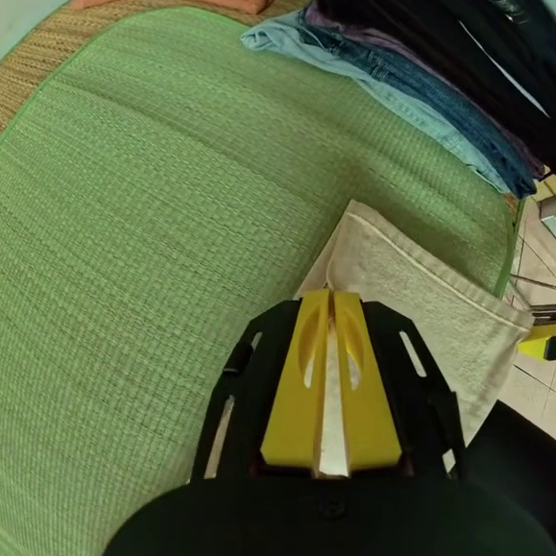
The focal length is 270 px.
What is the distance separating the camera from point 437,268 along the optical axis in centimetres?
34.1

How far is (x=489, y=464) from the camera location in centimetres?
29.9

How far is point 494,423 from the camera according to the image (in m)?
0.35

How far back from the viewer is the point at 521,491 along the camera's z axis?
0.24m

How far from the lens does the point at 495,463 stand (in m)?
0.29
